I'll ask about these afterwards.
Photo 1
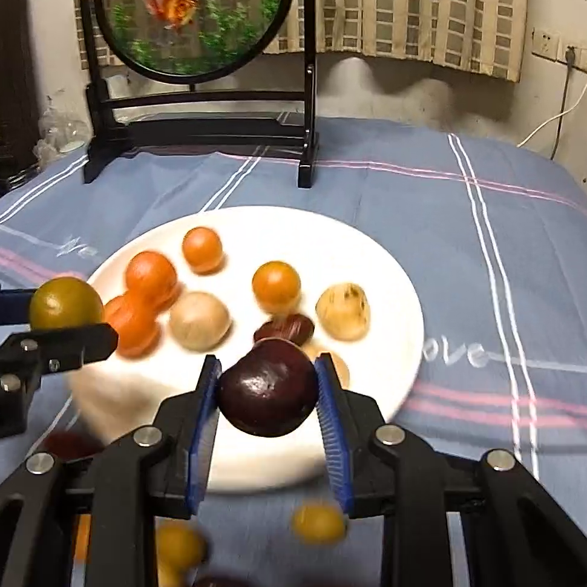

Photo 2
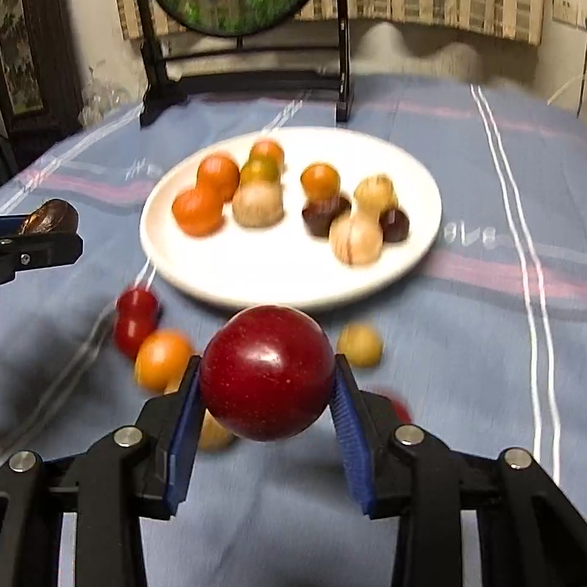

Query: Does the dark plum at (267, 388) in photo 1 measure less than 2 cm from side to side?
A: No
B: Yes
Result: A
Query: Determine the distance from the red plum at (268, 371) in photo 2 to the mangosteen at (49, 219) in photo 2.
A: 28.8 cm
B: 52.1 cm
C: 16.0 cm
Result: C
